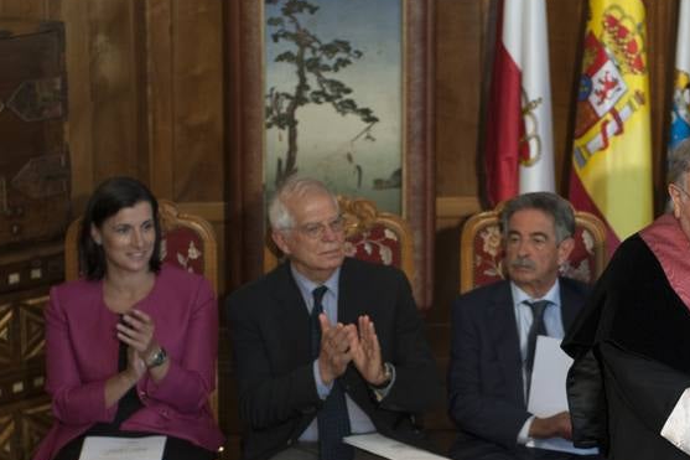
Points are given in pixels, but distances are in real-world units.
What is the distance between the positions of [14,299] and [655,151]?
2.48 metres

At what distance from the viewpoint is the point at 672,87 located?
7.63 meters

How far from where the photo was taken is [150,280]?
228 inches

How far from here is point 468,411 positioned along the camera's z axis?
5679 mm

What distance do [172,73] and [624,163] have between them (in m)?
1.62

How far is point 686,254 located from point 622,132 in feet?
8.82

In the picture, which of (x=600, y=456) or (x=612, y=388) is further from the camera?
(x=600, y=456)

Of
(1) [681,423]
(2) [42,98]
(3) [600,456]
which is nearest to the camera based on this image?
(1) [681,423]

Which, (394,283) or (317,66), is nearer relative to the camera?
(394,283)

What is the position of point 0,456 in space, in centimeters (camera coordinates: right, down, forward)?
(-111, 73, 682)

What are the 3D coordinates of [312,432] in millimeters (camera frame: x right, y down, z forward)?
(-89, 558, 5772)

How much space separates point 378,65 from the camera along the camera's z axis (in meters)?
7.10

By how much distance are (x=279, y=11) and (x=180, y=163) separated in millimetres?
706

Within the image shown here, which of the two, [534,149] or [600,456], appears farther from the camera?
[534,149]

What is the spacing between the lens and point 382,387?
5633 millimetres

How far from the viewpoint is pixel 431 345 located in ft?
24.9

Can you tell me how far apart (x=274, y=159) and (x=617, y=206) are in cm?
125

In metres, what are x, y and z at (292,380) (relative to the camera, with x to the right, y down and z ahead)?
(-0.14, 0.40, 5.63)

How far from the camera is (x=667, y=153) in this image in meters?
7.78

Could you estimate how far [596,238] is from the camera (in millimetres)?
6276

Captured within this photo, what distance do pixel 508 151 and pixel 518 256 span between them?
1694mm

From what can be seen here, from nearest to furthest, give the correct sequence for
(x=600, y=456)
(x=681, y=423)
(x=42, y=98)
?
(x=681, y=423)
(x=600, y=456)
(x=42, y=98)

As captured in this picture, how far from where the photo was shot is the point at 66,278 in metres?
6.57
